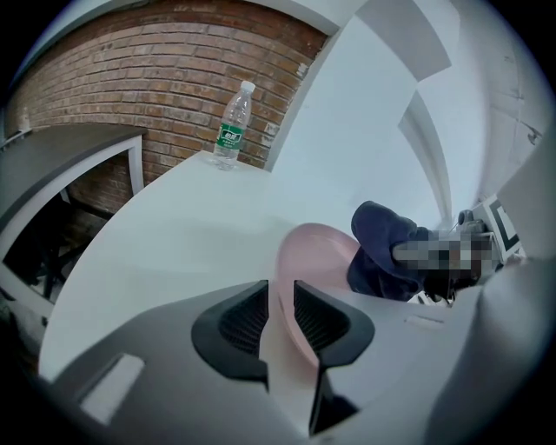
How far off is the surface at (179,121) from whoever took this picture? Use a full sentence. The range from the camera to the surface at (179,121) is 16.5 inches.
how far away is the cloth @ (383,249) from the camera in this shot
Use a full sentence. The cloth @ (383,249) is at a depth of 6.0 inches.
How far does the surface at (241,279) lie from the point of view of this shot? Use a full sentence. In this image, the depth of the surface at (241,279) is roughly 5.5 inches.
